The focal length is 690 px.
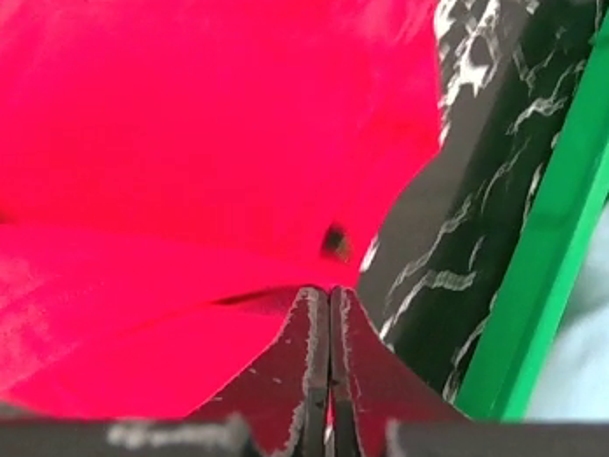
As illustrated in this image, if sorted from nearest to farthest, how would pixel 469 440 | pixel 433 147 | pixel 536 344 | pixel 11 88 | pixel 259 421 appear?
pixel 469 440
pixel 259 421
pixel 11 88
pixel 536 344
pixel 433 147

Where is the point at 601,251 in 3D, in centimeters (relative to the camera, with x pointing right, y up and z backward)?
(18.3, -1.4, -41.3)

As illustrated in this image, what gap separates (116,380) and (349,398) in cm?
24.8

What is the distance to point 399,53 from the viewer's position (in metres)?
0.36

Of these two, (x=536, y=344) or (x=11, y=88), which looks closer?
(x=11, y=88)

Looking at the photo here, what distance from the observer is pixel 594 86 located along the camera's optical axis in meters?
0.40

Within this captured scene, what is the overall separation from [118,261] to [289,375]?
22.1cm

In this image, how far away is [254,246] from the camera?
1.121 feet

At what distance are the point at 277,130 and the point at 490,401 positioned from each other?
7.06 inches

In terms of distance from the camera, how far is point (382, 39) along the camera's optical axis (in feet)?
1.18

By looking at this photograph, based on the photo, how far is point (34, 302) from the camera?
29.4 centimetres

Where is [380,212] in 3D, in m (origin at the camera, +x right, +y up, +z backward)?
(0.041, 0.009, -0.369)

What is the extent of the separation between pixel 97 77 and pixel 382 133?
145 millimetres

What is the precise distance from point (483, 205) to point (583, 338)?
0.308ft

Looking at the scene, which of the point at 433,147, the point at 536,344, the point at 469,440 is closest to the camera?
the point at 469,440

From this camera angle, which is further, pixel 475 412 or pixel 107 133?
pixel 475 412

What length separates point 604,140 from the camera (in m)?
0.36

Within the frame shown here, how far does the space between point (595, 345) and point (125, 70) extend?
0.29 meters

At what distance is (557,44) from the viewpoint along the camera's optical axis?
0.42m

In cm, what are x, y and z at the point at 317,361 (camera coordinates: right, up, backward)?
(0.2, -2.0, -10.4)

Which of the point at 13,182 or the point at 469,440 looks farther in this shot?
the point at 13,182

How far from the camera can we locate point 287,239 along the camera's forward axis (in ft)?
1.14

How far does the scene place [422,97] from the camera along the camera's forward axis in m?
0.37
